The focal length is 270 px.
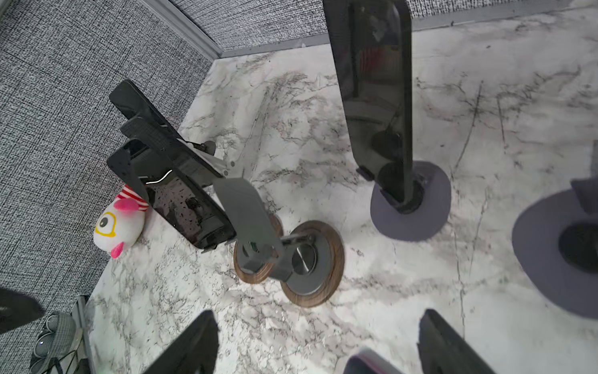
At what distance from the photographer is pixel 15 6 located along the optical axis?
22.56 inches

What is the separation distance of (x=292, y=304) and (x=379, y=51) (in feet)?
0.90

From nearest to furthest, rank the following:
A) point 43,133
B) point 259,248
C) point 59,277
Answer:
1. point 259,248
2. point 43,133
3. point 59,277

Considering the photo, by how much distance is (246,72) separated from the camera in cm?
62.3

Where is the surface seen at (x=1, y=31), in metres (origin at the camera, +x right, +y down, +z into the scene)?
(-0.603, -0.298, 0.572)

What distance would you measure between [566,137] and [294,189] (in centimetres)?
29.5

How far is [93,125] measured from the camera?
2.316 ft

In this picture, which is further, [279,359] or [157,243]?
[157,243]

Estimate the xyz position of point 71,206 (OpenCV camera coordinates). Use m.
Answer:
(-0.570, 0.043, 0.720)

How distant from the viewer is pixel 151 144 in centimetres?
27.6

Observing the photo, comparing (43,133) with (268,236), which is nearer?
(268,236)

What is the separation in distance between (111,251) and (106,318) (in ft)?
0.45

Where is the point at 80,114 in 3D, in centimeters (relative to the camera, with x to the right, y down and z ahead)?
(-53.1, -16.7, 68.4)

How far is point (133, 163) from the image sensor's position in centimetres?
29.2

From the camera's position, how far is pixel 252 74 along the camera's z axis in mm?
597

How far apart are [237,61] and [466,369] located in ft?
2.39

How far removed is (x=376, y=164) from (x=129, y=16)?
786 millimetres

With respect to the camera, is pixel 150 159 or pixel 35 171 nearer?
pixel 150 159

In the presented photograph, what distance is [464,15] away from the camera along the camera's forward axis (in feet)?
1.06

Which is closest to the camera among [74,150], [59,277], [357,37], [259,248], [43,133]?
[357,37]

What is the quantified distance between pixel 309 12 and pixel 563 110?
0.42 m

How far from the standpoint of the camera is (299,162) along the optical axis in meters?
0.40

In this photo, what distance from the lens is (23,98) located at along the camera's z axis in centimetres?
61.7
